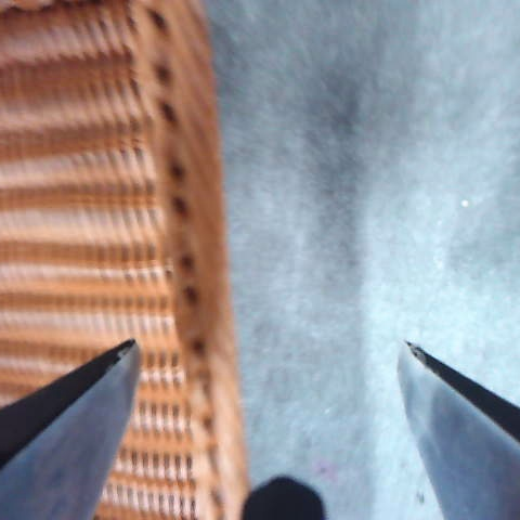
(1) Sighting down the gripper, is the woven basket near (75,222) within 40 mm of that line? Write 1 for yes and 0 for no.
Solution: 0
(2) How far past the fingertips, in the pointing direction, is the woven basket? Reply in plain English.
Solution: Close to 59 mm.
